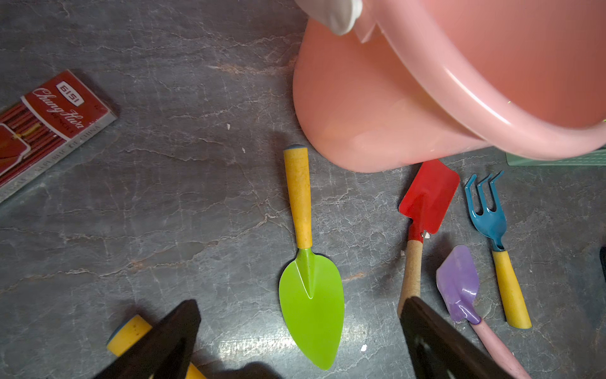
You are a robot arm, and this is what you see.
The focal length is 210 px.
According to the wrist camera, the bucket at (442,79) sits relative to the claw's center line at nine centimetres up.
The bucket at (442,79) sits eight centimetres from the camera.
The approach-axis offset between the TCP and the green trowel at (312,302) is nine centimetres.
